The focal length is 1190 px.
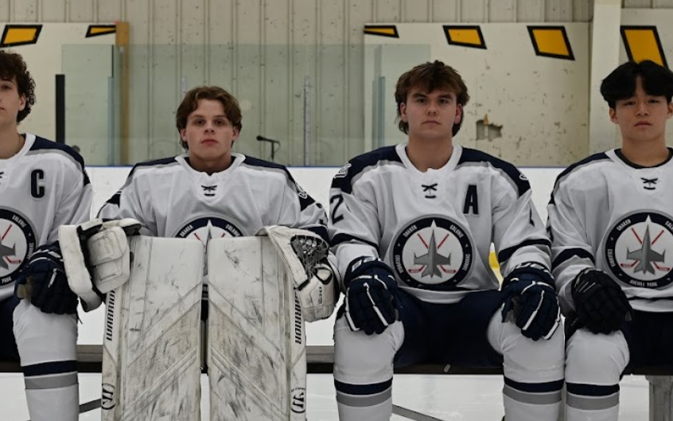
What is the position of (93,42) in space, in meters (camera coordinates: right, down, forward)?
(-2.18, -1.51, 10.48)

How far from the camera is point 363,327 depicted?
2.66 m

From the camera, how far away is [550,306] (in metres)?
2.67

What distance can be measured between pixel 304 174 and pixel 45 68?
3.06 meters

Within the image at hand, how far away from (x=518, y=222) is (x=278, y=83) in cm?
660

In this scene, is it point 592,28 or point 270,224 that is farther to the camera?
point 592,28

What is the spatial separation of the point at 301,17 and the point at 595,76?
2.64 metres

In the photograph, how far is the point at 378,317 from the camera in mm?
2645

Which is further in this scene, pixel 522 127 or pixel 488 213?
pixel 522 127

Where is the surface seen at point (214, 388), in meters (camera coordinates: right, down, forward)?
(-0.28, 0.41, 2.70)

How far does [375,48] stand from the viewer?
9500 mm

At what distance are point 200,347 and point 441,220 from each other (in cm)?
70

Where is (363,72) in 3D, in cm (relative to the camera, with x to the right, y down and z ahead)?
(22, -110, 950)

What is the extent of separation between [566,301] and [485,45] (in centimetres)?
824

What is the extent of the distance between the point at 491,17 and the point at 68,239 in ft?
28.4

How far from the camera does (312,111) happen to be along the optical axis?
9131mm

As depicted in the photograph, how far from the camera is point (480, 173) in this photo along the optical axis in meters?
3.02

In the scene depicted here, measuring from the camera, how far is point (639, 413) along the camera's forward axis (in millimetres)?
4154

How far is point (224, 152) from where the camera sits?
3.02m

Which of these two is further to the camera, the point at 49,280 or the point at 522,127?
the point at 522,127

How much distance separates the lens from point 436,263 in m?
2.98
